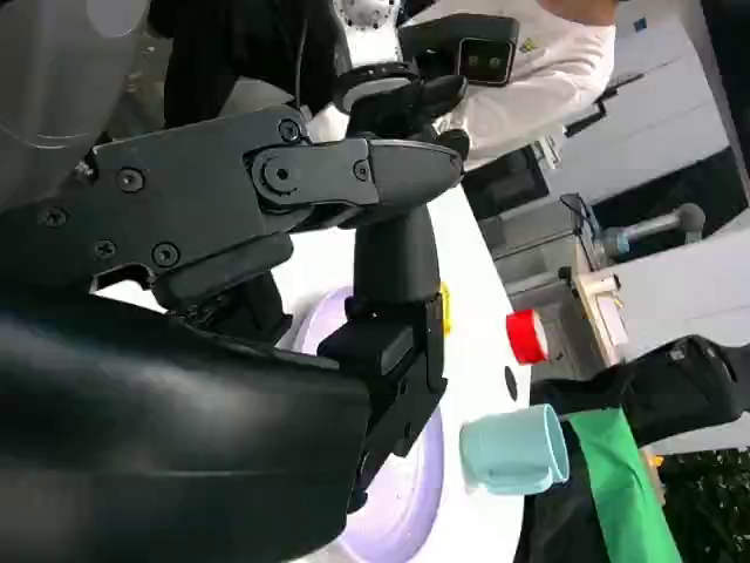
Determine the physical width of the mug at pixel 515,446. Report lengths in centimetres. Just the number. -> 11.1
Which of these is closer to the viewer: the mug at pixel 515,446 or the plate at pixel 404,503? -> plate
